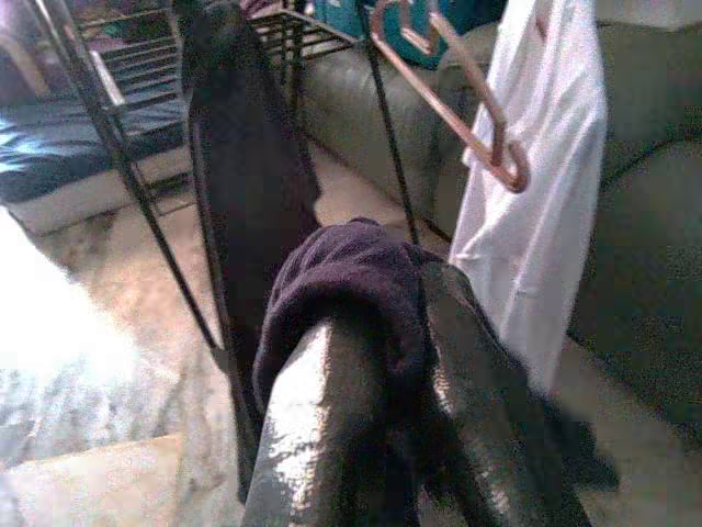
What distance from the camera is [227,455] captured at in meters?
0.788

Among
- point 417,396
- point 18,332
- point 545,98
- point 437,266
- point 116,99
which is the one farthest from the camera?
point 18,332

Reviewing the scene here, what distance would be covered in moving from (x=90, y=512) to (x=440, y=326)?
90.4 cm

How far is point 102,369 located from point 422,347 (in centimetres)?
103.3

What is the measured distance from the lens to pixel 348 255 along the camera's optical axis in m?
0.076

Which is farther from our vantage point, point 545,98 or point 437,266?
point 545,98

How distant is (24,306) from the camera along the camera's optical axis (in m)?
1.036

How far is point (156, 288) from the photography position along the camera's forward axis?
1064 mm

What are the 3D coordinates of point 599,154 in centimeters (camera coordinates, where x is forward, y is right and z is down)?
(41.4, 22.7, -10.1)

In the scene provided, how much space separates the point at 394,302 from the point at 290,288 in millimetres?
17

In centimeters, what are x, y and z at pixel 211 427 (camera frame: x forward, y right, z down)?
(82.5, -27.5, 31.0)

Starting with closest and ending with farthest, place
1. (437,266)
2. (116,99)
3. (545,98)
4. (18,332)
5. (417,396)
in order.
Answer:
1. (417,396)
2. (437,266)
3. (545,98)
4. (116,99)
5. (18,332)

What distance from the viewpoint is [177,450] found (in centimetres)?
79.7

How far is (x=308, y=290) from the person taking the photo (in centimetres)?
6.7

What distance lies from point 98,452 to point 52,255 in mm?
609

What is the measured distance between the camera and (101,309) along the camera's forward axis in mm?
1025

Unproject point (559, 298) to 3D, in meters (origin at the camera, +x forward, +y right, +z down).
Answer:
(0.498, 0.228, 0.041)

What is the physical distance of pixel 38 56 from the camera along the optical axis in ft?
4.445

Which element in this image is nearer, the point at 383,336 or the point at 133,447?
the point at 383,336

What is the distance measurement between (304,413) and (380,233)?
0.123 feet

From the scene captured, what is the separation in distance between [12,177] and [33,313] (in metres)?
0.359

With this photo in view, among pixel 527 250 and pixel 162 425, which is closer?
pixel 527 250

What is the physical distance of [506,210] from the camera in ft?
1.637
